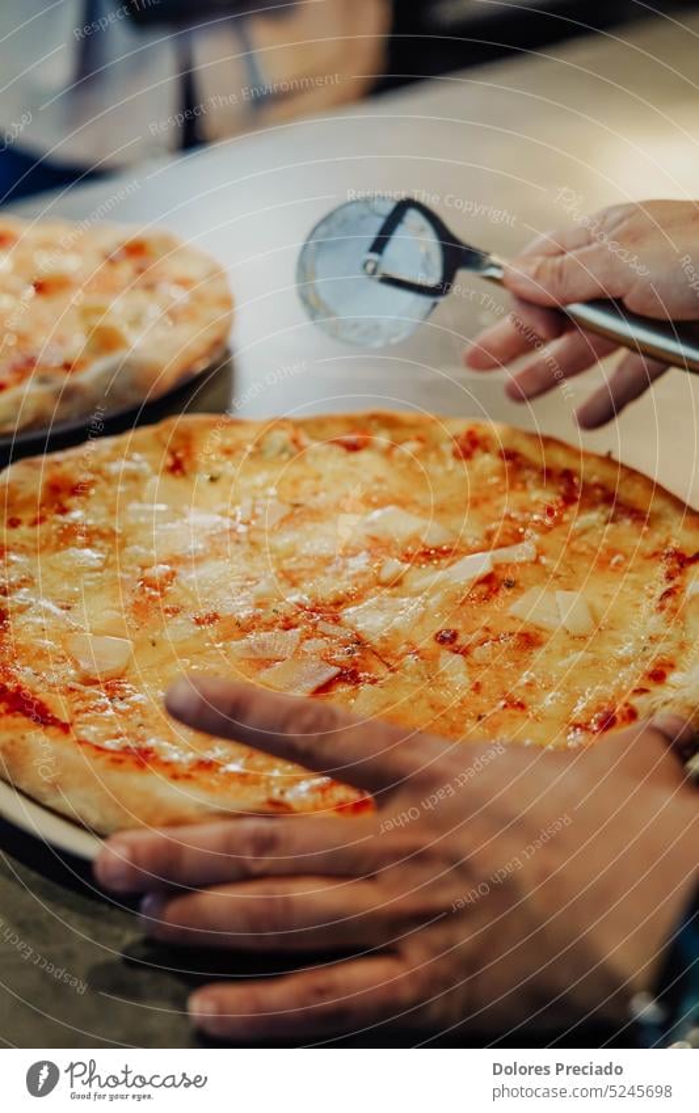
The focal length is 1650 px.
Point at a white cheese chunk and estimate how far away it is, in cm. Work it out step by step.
Pixel: (403, 527)
Endpoints: (361, 521), (450, 535)
Size in the image = √((450 − 361)² + (535 − 521)²) = 90 px
Actual size ≈ 3.5 cm
Distance from the camera = focal length × actual size / size in the image = 1650 × 3.5 / 90 = 64.2 cm
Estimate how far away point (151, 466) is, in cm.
66.2
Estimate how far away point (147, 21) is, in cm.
65.8
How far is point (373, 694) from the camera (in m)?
0.575
